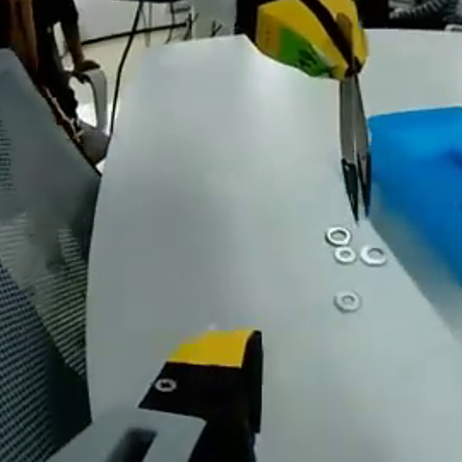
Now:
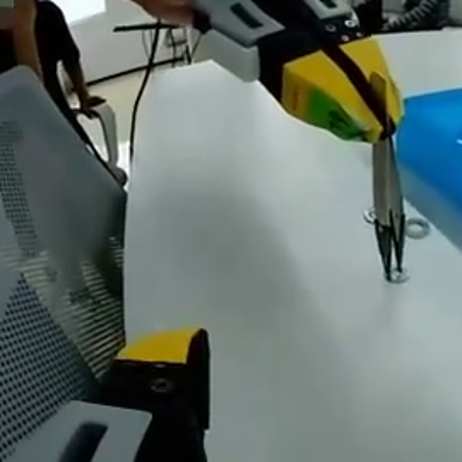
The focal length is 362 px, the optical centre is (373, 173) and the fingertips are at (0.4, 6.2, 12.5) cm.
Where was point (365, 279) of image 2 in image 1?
[315, 306]
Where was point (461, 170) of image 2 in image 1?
[431, 198]
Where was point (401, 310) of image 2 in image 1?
[348, 342]
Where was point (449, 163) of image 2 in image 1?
[420, 188]
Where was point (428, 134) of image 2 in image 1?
[402, 157]
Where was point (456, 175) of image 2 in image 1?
[425, 203]
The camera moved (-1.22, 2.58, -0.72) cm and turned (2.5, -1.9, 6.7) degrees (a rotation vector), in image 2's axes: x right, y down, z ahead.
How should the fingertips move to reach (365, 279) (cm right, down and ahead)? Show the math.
Same point in image 1: (315, 306)
Lens distortion: small
With the camera's turn undone = (315, 306) rotated by (-2.5, 1.9, -6.7) degrees = (343, 329)
Parallax in y = 329 - 279 = 50 px
Pixels from centre = 329 - 173 = 156 px
Depth = (focal length × move down - pixels from centre × move ahead) / parallax = (362 × 2.58 - 156 × (-0.72)) / 50 = (933.96 - (-112.32)) / 50 = 1046.28 / 50 = 20.9 cm
Right of the camera ≈ -0.5 cm
Down from the camera ≈ 6.4 cm
Offset = (right, down, depth) - fingertips = (-0.5, 6.4, 20.9) - (0.4, 6.2, 12.5) = (-0.9, 0.2, 8.4) cm
Between the fingers? no
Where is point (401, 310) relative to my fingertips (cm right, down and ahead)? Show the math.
Same point in image 1: (348, 342)
Lens distortion: too large to triangulate
Depth by eye ≈ 18.8 cm
Right of the camera ≈ 1.5 cm
Down from the camera ≈ 7.5 cm
Offset = (right, down, depth) - fingertips = (1.5, 7.5, 18.8) - (0.4, 6.2, 12.5) = (1.1, 1.3, 6.3) cm
Between the fingers? no
